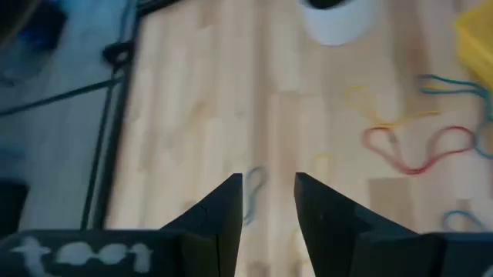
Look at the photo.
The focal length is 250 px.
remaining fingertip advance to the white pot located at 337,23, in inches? 11.1
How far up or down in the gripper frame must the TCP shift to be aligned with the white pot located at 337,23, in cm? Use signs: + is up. 9.2
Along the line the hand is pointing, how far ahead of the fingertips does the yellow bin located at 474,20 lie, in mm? 205
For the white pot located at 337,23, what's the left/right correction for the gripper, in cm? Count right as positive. 11.3
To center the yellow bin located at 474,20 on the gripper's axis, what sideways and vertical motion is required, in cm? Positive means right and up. [23.7, 8.7]
